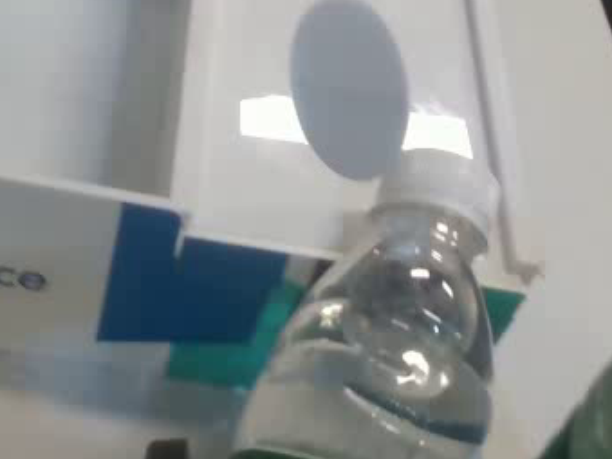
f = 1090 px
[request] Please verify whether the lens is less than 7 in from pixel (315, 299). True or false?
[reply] False
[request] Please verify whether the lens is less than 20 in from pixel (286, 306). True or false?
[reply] True
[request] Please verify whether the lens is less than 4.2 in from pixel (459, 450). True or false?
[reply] False
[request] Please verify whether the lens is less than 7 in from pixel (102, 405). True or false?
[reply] False
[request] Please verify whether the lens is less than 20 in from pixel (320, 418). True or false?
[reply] True
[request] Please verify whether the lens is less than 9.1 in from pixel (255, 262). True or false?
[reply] False
